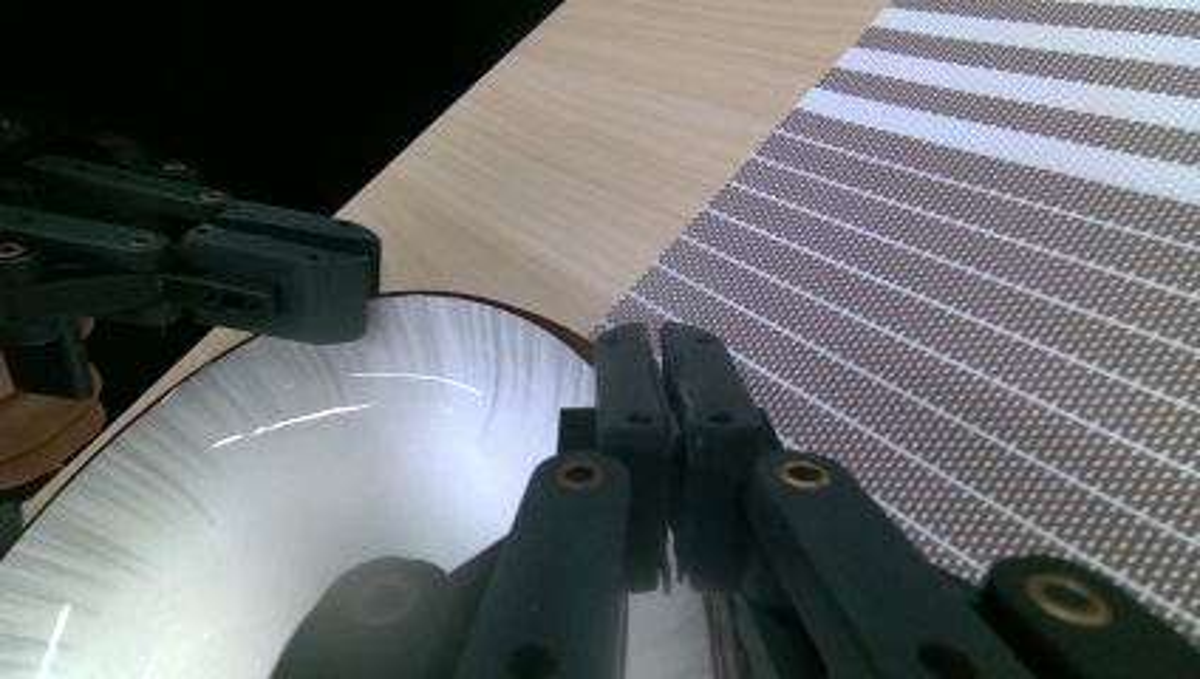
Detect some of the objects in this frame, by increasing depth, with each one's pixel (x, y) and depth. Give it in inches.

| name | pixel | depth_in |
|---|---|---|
| striped woven placemat | [960, 273] | 6.1 |
| white bowl | [199, 538] | 6.9 |

